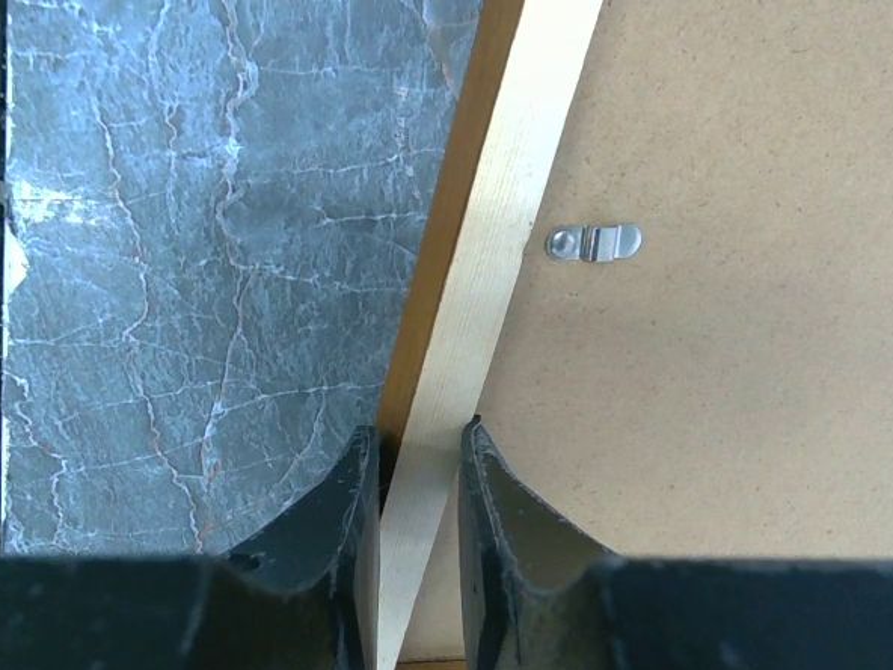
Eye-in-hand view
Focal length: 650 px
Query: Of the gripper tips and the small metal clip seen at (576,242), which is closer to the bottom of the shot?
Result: The gripper tips.
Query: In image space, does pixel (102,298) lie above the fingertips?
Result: Yes.
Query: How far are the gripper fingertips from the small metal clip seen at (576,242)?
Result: 5.5 cm.
